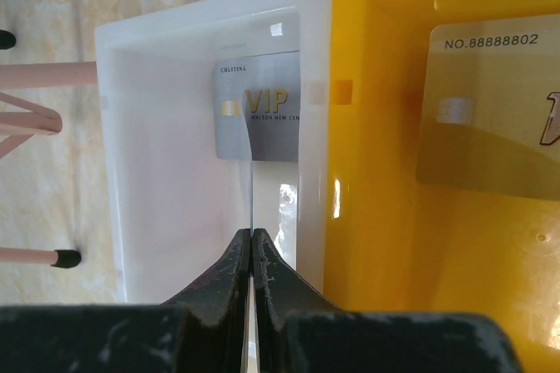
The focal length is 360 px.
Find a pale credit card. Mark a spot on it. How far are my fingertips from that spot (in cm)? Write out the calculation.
Where the fingertips would meet: pixel (252, 234), depth ≈ 14.9 cm
Pale credit card: pixel (518, 113), depth ≈ 11.0 cm
Ahead = object depth - fingertip depth = 11.0 - 14.9 = -3.9 cm
Right of the fingertips ≈ 8.3 cm
Down from the fingertips ≈ -4.3 cm
Total distance = √(ahead² + right² + down²) = √((-3.9)² + 8.3² + (-4.3)²) = 10.1 cm
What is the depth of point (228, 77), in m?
0.21
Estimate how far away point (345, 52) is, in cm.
10.2
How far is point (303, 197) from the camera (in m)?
0.12
